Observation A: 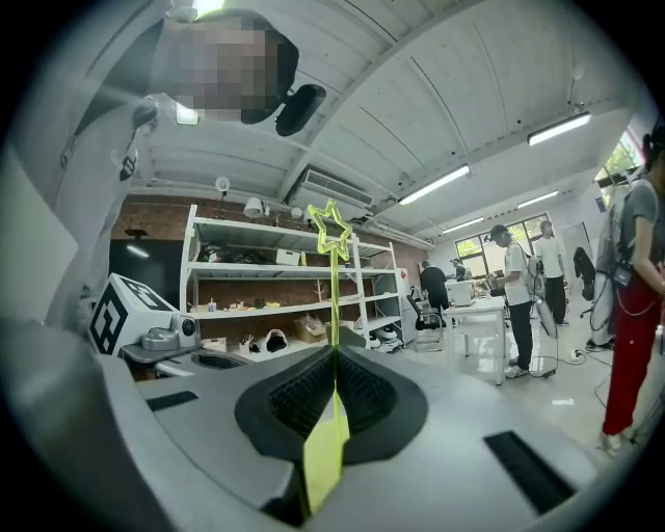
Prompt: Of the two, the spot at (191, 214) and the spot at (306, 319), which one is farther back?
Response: the spot at (306, 319)

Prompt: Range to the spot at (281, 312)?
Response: 160 centimetres

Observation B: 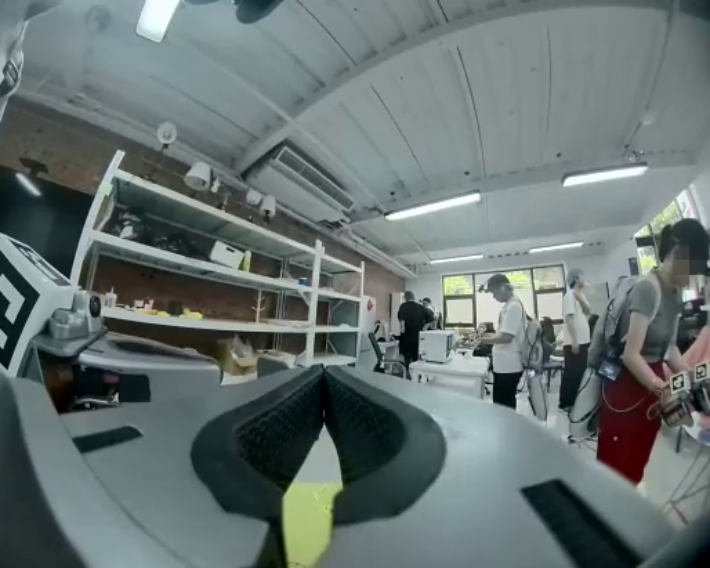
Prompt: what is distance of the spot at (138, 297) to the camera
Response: 135 centimetres

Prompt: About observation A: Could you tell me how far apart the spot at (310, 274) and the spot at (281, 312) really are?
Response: 80 centimetres

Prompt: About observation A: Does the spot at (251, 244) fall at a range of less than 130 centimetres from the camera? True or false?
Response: false

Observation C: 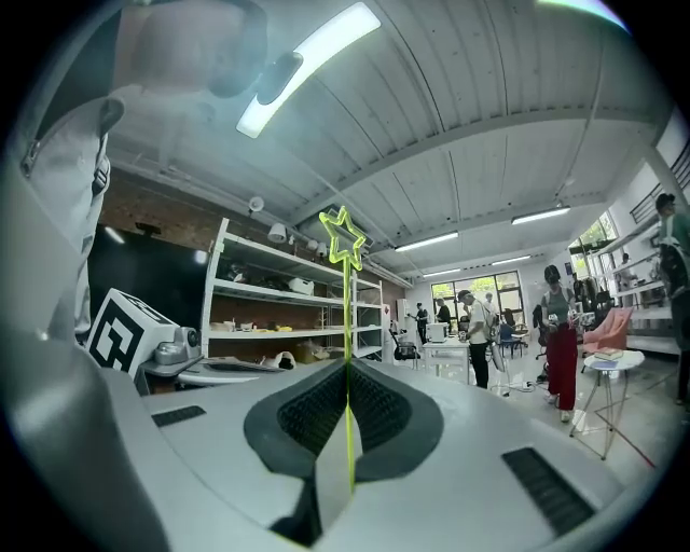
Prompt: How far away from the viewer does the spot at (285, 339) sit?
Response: 237 centimetres

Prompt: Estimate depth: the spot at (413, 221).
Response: 308 centimetres

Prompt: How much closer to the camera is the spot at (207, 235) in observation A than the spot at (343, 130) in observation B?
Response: 34 centimetres

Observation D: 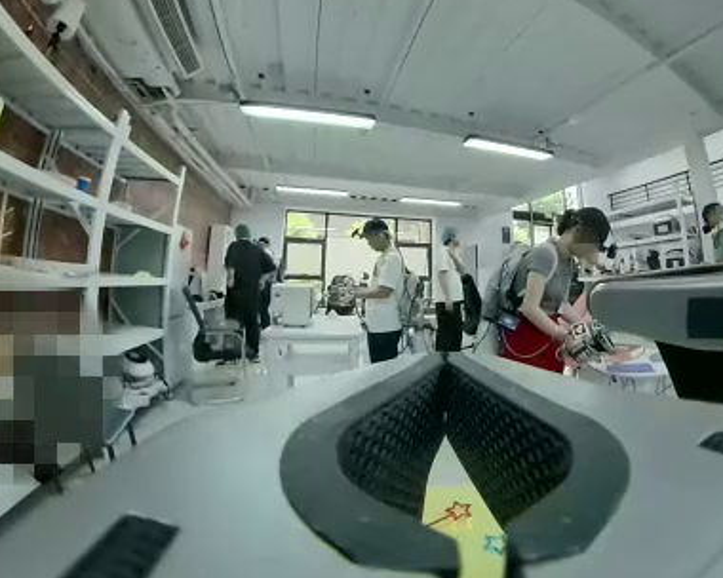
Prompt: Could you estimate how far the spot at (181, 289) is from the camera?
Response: 272 centimetres

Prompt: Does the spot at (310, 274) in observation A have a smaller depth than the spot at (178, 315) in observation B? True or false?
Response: false

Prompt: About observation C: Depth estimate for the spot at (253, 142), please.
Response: 143 centimetres

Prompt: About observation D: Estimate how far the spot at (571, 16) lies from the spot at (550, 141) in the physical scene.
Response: 230 centimetres

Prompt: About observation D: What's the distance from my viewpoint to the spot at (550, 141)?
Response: 306 centimetres

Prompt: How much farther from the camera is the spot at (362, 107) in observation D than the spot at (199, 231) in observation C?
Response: 117 centimetres

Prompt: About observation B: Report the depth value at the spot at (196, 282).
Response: 185 centimetres

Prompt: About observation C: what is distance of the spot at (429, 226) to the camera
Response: 323 centimetres

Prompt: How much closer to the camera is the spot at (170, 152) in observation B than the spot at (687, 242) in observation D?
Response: 41 centimetres

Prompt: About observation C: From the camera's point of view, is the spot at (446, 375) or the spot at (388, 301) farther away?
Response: the spot at (388, 301)

